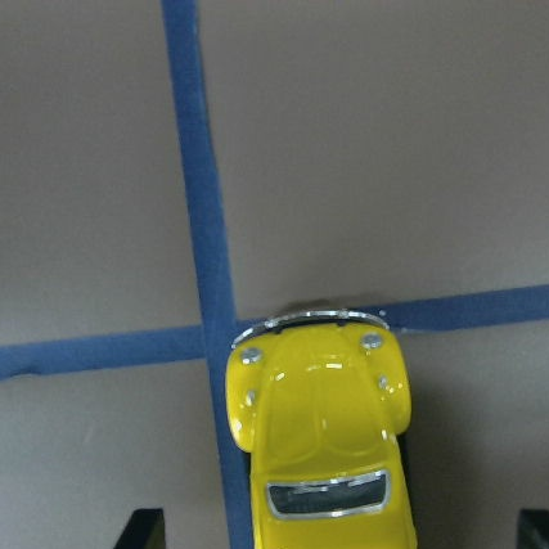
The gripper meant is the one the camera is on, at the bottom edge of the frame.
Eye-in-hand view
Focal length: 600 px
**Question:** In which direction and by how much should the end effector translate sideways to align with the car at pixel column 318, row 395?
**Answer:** Left: 6 mm.

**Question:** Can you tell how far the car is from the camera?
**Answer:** Around 148 mm.

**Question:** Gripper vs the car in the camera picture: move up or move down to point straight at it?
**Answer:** Up.

